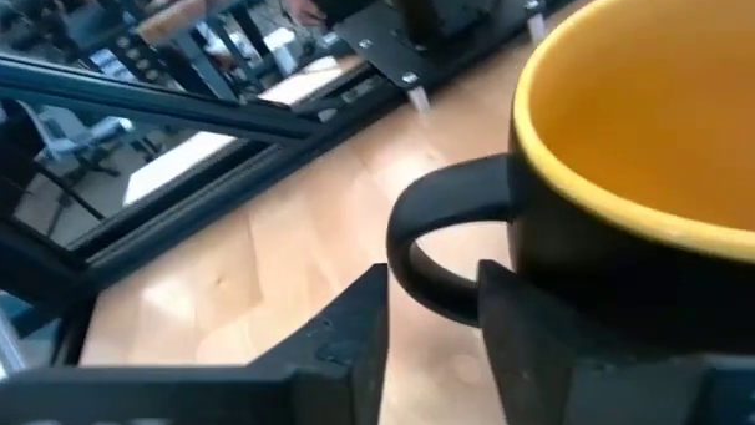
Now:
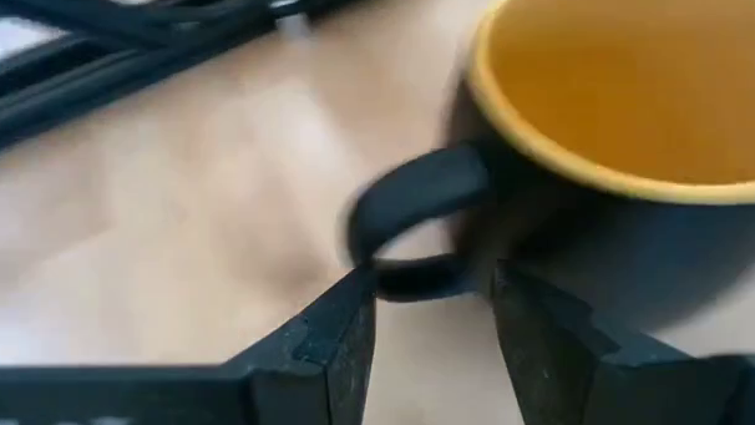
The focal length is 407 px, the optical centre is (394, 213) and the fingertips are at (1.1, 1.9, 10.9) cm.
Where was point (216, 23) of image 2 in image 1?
[351, 106]
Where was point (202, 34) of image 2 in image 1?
[341, 117]
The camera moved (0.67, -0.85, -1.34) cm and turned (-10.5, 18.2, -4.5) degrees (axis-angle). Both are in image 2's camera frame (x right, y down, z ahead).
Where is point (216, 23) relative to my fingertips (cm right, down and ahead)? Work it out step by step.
Match in image 1: (351, 106)
Lens distortion: small, but the parallax is too slight for a reliable depth
Depth ≈ 27.8 cm
Right of the camera ≈ -12.4 cm
Down from the camera ≈ -13.1 cm
Offset = (right, down, depth) − fingertips = (-12.4, -13.1, 27.8) − (1.1, 1.9, 10.9) = (-13.5, -15.0, 16.9) cm
Would closing now pinch that exact spot? no
